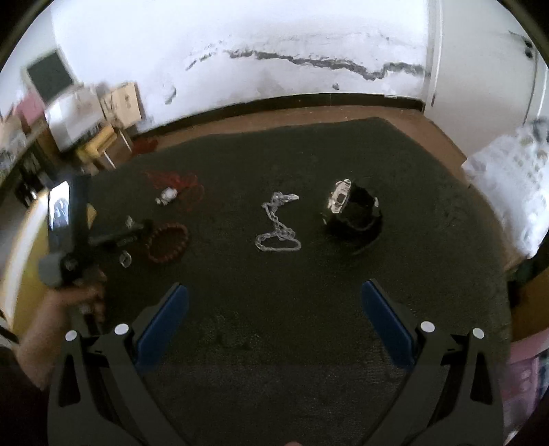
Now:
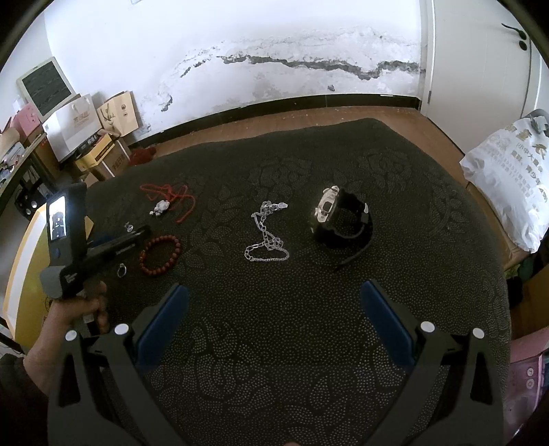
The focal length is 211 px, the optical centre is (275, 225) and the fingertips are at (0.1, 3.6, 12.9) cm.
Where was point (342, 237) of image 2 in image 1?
[354, 229]
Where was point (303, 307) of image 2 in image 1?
[313, 297]
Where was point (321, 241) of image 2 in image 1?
[332, 233]
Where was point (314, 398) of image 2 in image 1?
[326, 389]
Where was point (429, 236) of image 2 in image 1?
[434, 232]
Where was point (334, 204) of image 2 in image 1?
[347, 196]
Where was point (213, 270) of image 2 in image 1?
[223, 259]
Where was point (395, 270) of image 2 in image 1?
[402, 263]
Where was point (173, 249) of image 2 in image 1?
[181, 237]
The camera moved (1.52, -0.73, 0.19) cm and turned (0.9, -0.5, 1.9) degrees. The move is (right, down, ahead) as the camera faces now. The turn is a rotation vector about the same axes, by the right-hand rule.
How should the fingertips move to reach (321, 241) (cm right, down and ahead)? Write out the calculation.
In image 1: (332, 233)
Lens distortion: too large to triangulate
Estimated depth ≈ 21.4 cm
Right of the camera = (x - centre x) · depth / focal length = (321 - 275) · 21.4 / 211 = 4.7 cm
Down from the camera = (y - centre y) · depth / focal length = (241 - 225) · 21.4 / 211 = 1.6 cm
From the fingertips = (right, down, depth) - fingertips = (4.7, 1.6, 21.4) - (0.1, 3.6, 12.9) = (4.6, -2.0, 8.5) cm
Is that point where the fingertips would close? no
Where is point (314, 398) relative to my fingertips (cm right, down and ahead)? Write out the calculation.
In image 1: (326, 389)
Lens distortion: too large to triangulate
Estimated depth ≈ 13.3 cm
Right of the camera ≈ 3.4 cm
Down from the camera ≈ 14.9 cm
From the fingertips = (right, down, depth) - fingertips = (3.4, 14.9, 13.3) - (0.1, 3.6, 12.9) = (3.3, 11.3, 0.4) cm
Is that point where the fingertips would close? no
